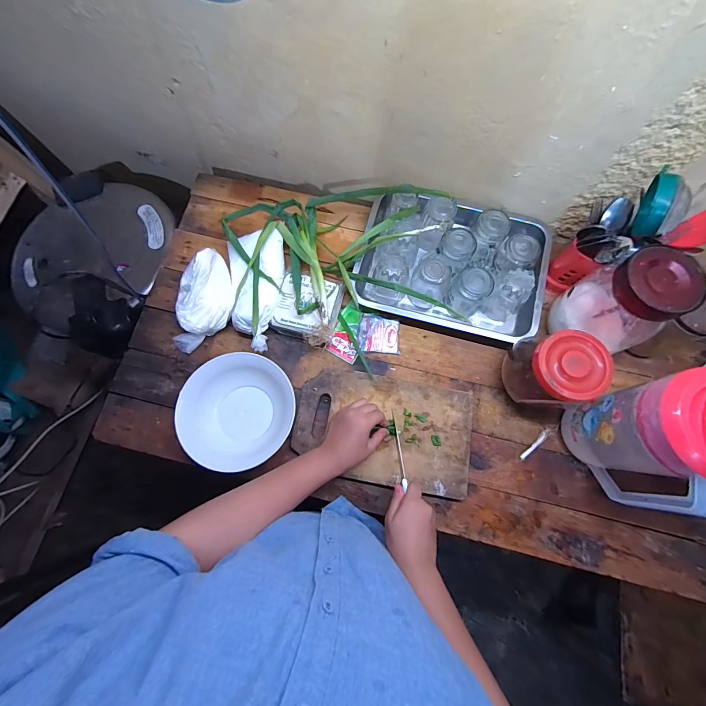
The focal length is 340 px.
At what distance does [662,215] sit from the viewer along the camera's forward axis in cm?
45.3

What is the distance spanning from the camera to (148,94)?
0.66 meters

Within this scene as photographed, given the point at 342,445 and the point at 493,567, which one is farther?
the point at 493,567

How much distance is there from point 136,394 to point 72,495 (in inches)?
40.78

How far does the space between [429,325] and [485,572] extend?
1060 millimetres

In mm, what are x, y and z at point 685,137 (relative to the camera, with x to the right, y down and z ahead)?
(449, -290, 457)

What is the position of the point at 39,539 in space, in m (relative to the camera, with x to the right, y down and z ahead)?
(-1.110, 0.659, 1.197)

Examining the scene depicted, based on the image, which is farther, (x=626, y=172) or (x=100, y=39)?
(x=100, y=39)

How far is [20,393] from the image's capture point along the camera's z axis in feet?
3.82

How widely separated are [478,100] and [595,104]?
0.490 feet

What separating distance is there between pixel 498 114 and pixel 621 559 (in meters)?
0.72

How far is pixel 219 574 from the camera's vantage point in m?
0.27

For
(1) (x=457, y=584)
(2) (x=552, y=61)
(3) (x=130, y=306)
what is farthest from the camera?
(1) (x=457, y=584)

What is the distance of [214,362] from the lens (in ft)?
1.86

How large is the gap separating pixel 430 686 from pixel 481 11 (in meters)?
0.66

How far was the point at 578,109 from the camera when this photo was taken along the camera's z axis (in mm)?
461

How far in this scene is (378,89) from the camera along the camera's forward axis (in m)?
0.51

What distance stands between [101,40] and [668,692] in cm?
182.7

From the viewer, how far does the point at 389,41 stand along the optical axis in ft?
1.47

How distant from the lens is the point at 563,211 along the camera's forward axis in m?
0.63

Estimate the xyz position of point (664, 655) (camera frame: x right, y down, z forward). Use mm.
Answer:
(772, 750, 840)

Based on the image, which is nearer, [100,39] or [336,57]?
[336,57]

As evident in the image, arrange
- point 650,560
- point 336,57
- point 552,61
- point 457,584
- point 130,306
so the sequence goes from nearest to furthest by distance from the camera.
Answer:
point 552,61, point 336,57, point 650,560, point 130,306, point 457,584
